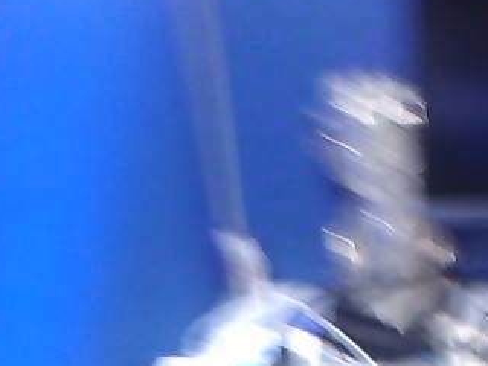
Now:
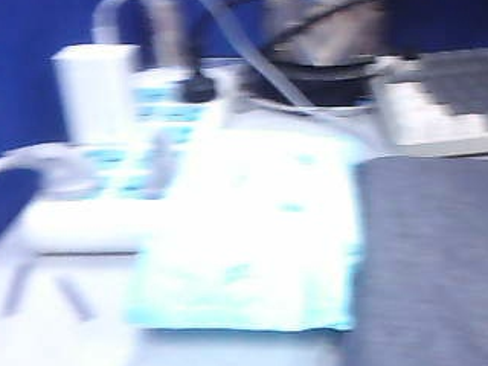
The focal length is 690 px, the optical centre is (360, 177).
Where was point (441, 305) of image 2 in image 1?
out of view
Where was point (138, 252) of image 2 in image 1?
out of view
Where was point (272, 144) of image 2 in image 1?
out of view
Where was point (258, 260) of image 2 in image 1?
out of view
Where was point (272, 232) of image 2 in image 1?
out of view
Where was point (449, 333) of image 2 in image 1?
out of view
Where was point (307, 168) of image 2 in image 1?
out of view
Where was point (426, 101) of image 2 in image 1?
out of view
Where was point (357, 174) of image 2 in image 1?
out of view
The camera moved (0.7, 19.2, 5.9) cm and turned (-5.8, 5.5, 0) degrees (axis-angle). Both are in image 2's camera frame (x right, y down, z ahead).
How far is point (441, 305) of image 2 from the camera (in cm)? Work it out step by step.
Match in image 1: out of view, so can't triangulate
Estimated depth ≈ 36.1 cm
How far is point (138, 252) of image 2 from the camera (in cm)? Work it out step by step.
Match in image 1: out of view, so can't triangulate
Estimated depth ≈ 44.1 cm
